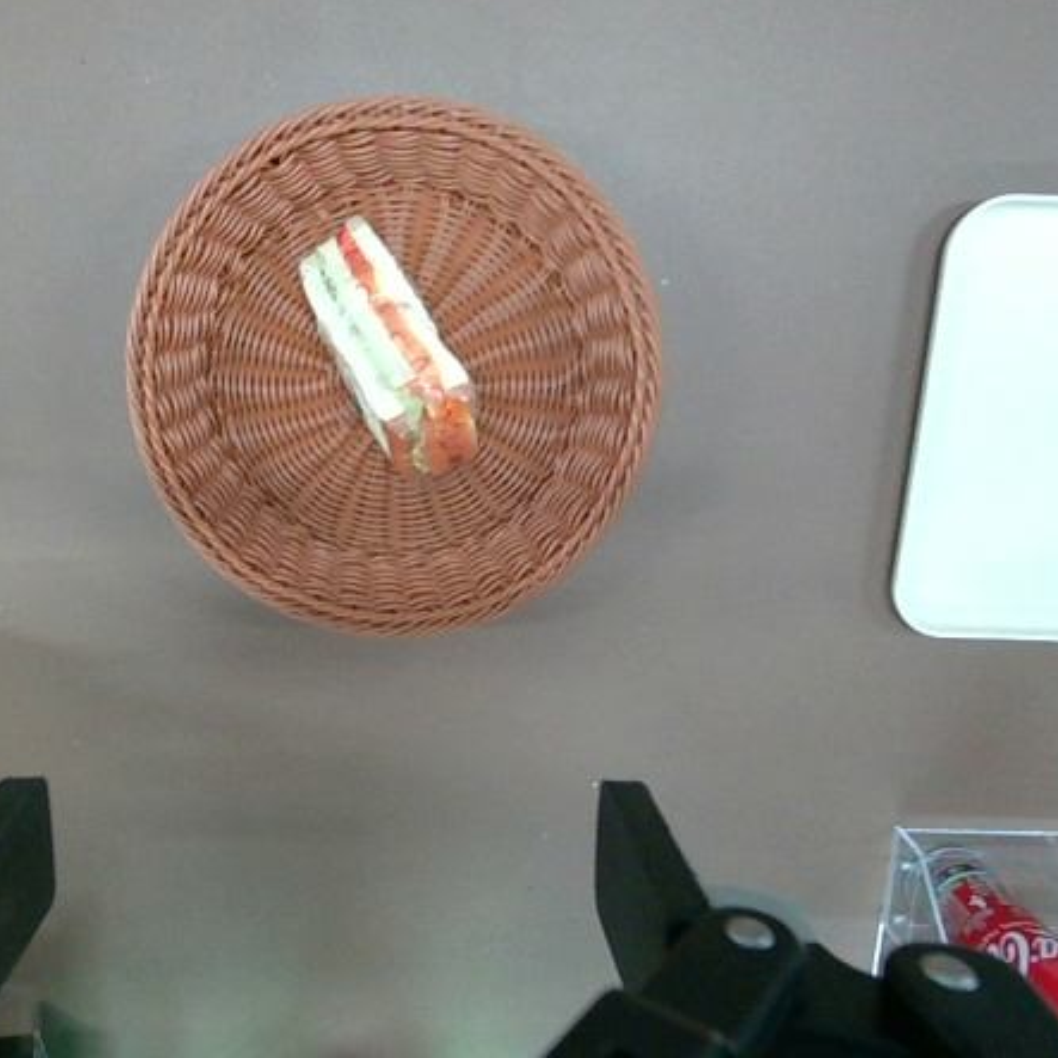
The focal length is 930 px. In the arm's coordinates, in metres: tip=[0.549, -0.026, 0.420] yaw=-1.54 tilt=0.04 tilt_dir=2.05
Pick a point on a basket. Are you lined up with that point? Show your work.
Basket: pixel (275, 478)
Going straight down, the gripper lands at: (403, 457)
Offset right in the picture ≈ -0.077 m
Offset up in the picture ≈ -0.011 m
Picture right, in the arm's axes = (cos(yaw), sin(yaw)) = (cos(-1.54), sin(-1.54)) = (0.031, -1.000)
Picture up, in the arm's axes = (-sin(yaw), cos(yaw)) = (1.000, 0.031)
Move = offset right × picture right + offset up × picture up = -0.077 × (0.031, -1.000) + (-0.011) × (1.000, 0.031) = (-0.013, 0.077) m
Target = tip + move = (0.549, -0.026) + (-0.013, 0.077) = (0.536, 0.051) m
Distance to move = √((-0.013)² + 0.077²) = 0.078 m
Lined up (within 0.02 m)? 0.078 ≥ 0.02, so no
